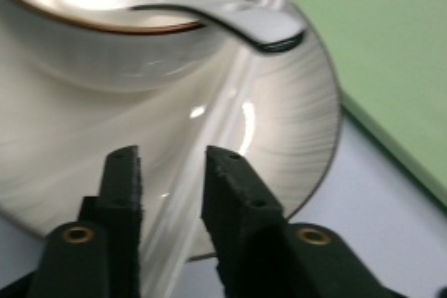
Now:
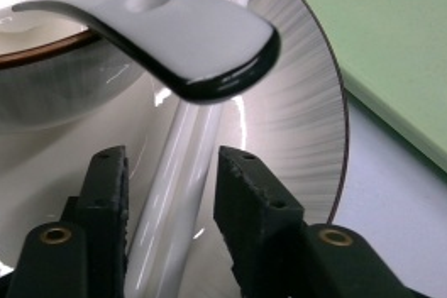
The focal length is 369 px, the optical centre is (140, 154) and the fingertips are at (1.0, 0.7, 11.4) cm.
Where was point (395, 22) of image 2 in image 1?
[385, 63]
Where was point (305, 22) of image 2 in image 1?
[315, 51]
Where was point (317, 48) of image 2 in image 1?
[322, 69]
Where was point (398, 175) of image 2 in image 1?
[376, 170]
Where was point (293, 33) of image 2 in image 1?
[305, 58]
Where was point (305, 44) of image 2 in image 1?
[313, 66]
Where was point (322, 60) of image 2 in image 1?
[325, 77]
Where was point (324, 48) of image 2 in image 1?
[327, 69]
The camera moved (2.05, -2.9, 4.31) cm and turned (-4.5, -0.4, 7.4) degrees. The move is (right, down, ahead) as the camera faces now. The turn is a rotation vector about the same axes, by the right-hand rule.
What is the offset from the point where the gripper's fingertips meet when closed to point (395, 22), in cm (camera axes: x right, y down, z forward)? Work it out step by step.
Match in image 1: (385, 63)
Lens distortion: small
With the camera's turn undone = (385, 63) rotated by (4.5, 0.4, -7.4) degrees = (379, -1)
Disparity in y = -1 − 22 = -23 px
Pixels from centre = -1 − 154 = -155 px
Depth = (focal length × move down − pixels from centre × move ahead) ÷ disparity = (369 × (-2.9) − (-155) × 4.31) ÷ (-23) = (-1070.1 − (-668.05)) ÷ (-23) = -402.05 ÷ (-23) = 17.5 cm
Right of the camera = (x − centre x) × depth ÷ focal length = (395 − 140) × 17.5 ÷ 369 = 12.1 cm
Down from the camera = (y − centre y) × depth ÷ focal length = (22 − 154) × 17.5 ÷ 369 = -6.3 cm
Offset = (right, down, depth) − fingertips = (12.1, -6.3, 17.5) − (1.0, 0.7, 11.4) = (11.1, -7.0, 6.1) cm
Between the fingers? no
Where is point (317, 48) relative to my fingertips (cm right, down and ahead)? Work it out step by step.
Match in image 1: (322, 69)
Lens distortion: small
With the camera's turn undone = (322, 69) rotated by (4.5, 0.4, -7.4) degrees = (315, 14)
Disparity in y = 14 − 48 = -34 px
Pixels from centre = 14 − 154 = -140 px
Depth = (focal length × move down − pixels from centre × move ahead) ÷ disparity = (369 × (-2.9) − (-140) × 4.31) ÷ (-34) = (-1070.1 − (-603.4)) ÷ (-34) = -466.7 ÷ (-34) = 13.7 cm
Right of the camera = (x − centre x) × depth ÷ focal length = (317 − 140) × 13.7 ÷ 369 = 6.6 cm
Down from the camera = (y − centre y) × depth ÷ focal length = (48 − 154) × 13.7 ÷ 369 = -3.9 cm
Offset = (right, down, depth) − fingertips = (6.6, -3.9, 13.7) − (1.0, 0.7, 11.4) = (5.6, -4.6, 2.3) cm
Between the fingers? no
